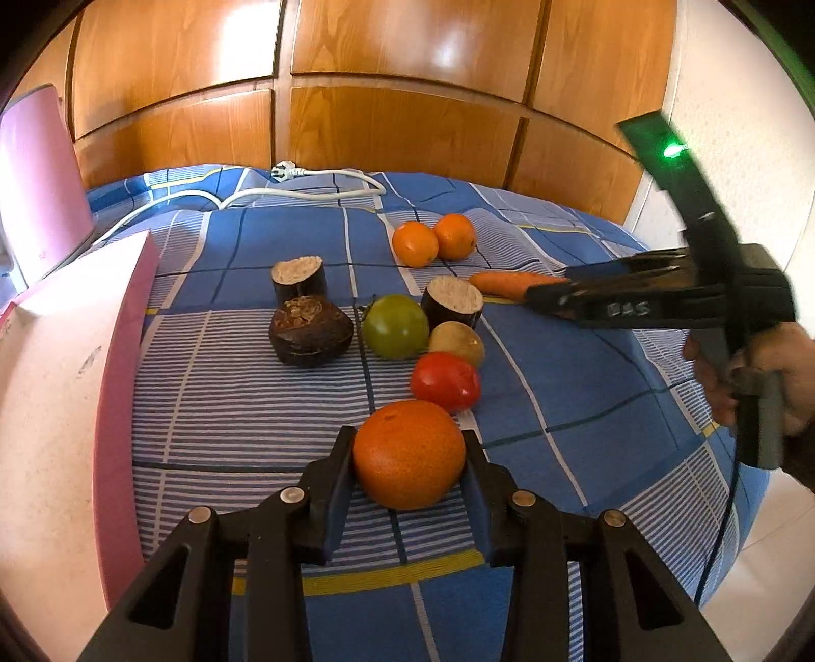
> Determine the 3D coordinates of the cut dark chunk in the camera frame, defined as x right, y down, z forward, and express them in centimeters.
(-5.8, -4.3, 16.5)
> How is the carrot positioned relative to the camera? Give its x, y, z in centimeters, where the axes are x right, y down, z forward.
(7.1, -5.1, 21.4)
